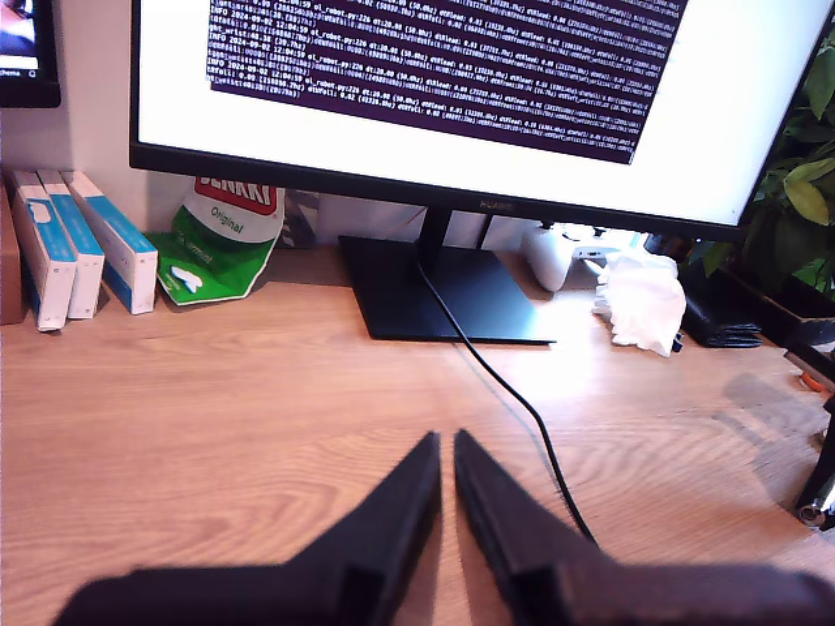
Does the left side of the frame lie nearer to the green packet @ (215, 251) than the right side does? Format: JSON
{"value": "yes"}
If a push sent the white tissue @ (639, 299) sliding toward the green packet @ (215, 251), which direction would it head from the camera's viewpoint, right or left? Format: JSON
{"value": "left"}
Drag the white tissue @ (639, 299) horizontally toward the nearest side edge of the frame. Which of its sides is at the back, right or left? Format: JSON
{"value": "left"}
